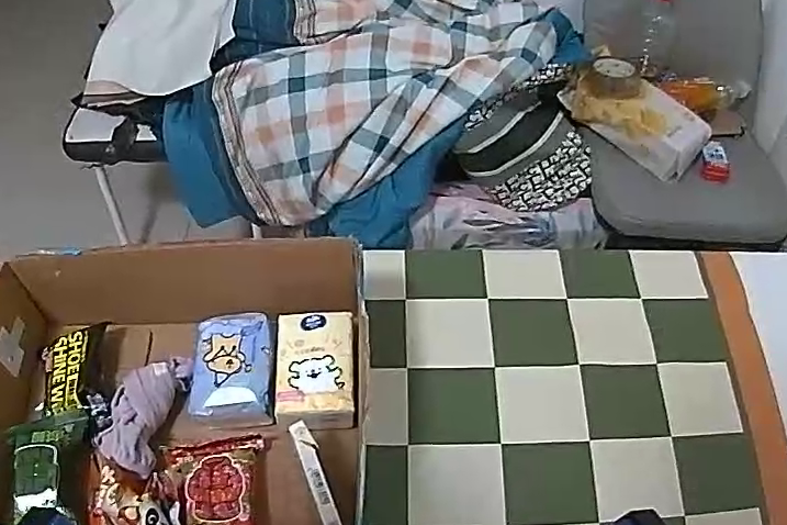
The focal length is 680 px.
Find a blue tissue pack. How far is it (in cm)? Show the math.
Pixel: (233, 369)
Endpoints: (192, 367), (275, 369)
Apparent size = √((275 - 192)² + (369 - 367)²) = 83 px
Real size ≈ 7.2 cm
Distance from the camera = focal length × real size / apparent size = 680 × 7.2 / 83 = 59.0 cm
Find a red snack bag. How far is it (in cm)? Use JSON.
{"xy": [220, 490], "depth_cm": 50.0}
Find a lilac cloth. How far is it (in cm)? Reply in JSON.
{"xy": [143, 416], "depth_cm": 53.6}
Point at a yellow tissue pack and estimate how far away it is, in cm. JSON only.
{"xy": [315, 369], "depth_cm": 53.2}
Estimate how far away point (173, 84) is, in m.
1.151
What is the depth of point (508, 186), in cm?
113.7
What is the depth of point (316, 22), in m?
1.091
